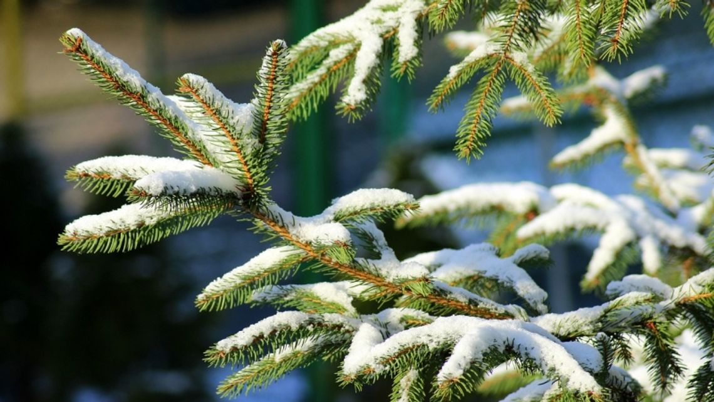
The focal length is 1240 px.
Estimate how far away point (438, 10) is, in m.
1.044
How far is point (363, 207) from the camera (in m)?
0.953
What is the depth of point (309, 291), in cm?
102.2
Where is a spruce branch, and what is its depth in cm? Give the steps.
Pixel: (133, 227)
Edge pixels: (57, 242), (233, 206)
Span in the image = √((233 − 57)² + (242 − 206)²) = 180 px
True span ≈ 13.0 cm
Depth = focal length × true span ÷ span in the image = 1240 × 13.0 ÷ 180 = 89.6 cm
